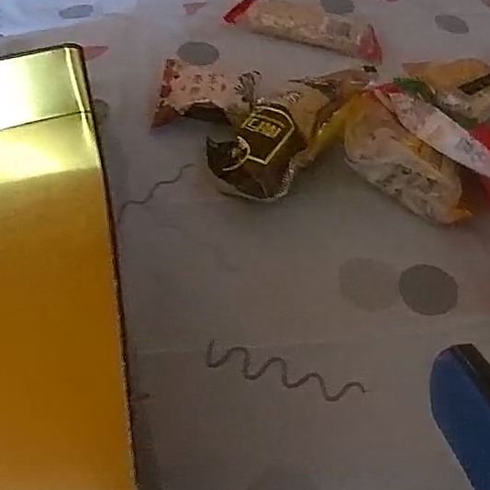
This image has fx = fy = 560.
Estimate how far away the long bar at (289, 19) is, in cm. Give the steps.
Real size ~ 11.7 cm
Edge pixels: (235, 4), (381, 45)
Size in the image = sqrt((381 - 235)**2 + (45 - 4)**2) = 152 px
Distance = focal length * real size / size in the image = 560 * 11.7 / 152 = 43.1 cm
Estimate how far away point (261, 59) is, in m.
0.405
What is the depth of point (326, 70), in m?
0.393
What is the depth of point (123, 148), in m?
0.335
